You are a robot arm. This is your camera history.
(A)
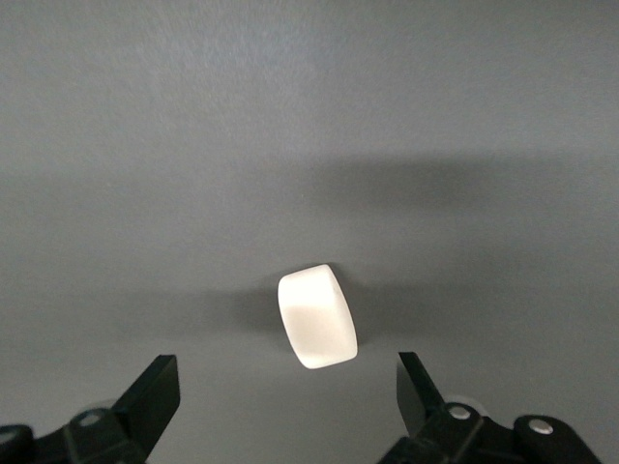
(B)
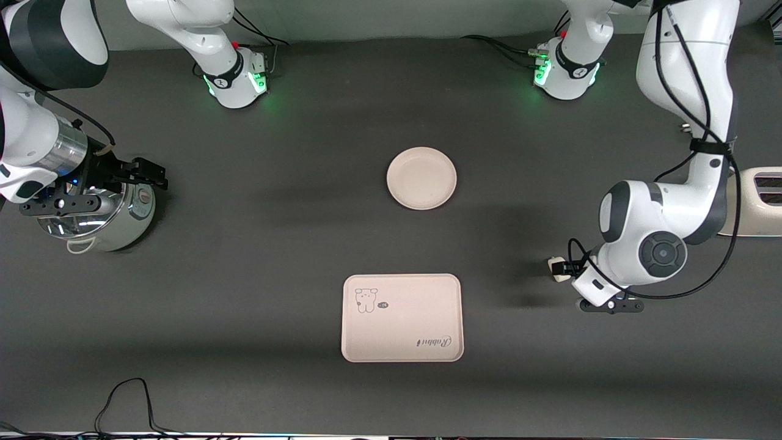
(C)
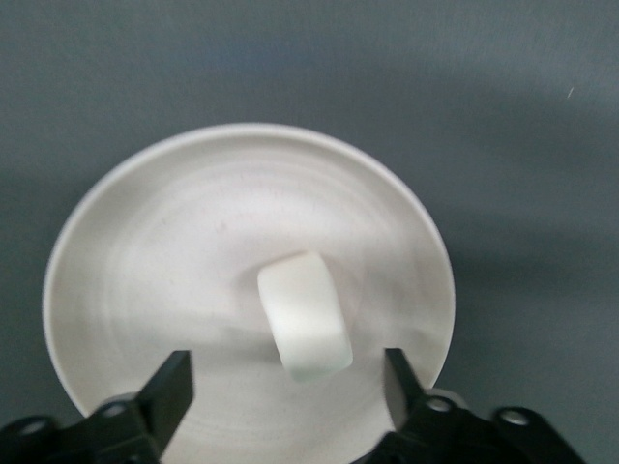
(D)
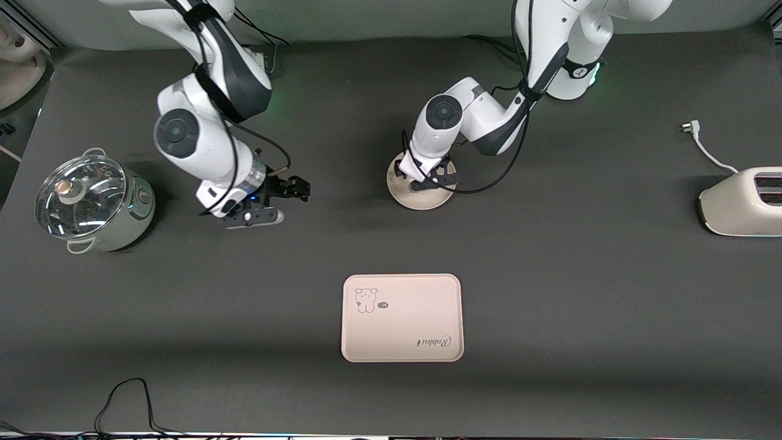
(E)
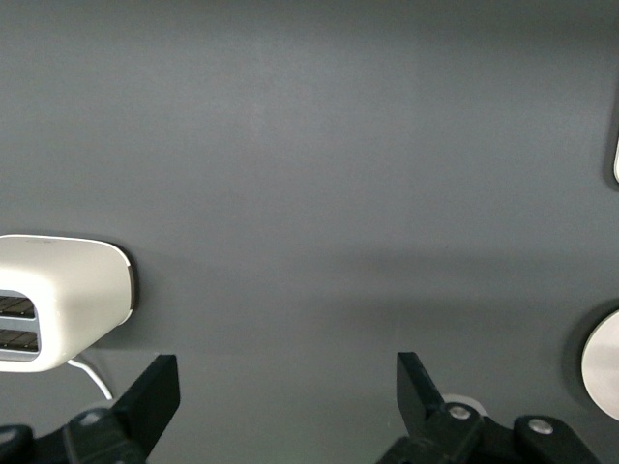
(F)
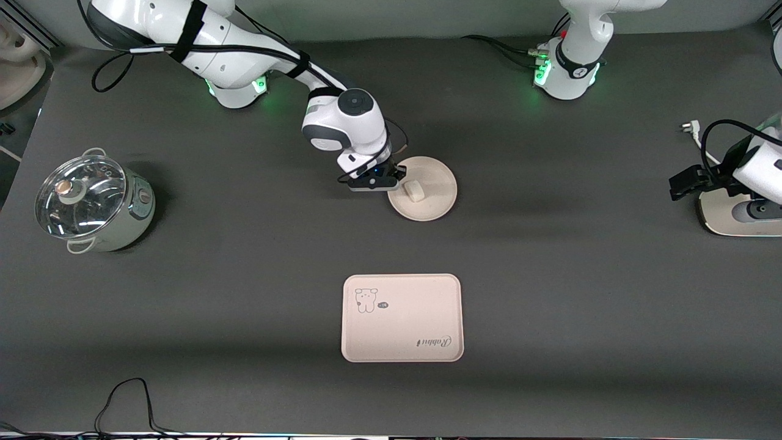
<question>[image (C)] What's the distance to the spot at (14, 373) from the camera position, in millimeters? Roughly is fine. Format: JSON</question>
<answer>{"answer_mm": 206}</answer>
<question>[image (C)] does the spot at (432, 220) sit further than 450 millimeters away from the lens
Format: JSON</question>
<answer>{"answer": false}</answer>
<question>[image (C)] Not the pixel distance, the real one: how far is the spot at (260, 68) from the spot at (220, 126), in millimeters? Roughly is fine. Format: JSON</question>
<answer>{"answer_mm": 33}</answer>
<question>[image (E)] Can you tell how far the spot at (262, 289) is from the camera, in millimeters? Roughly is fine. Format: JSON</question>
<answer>{"answer_mm": 561}</answer>
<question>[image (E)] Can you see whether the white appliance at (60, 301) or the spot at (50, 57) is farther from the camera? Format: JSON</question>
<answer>{"answer": "spot at (50, 57)"}</answer>
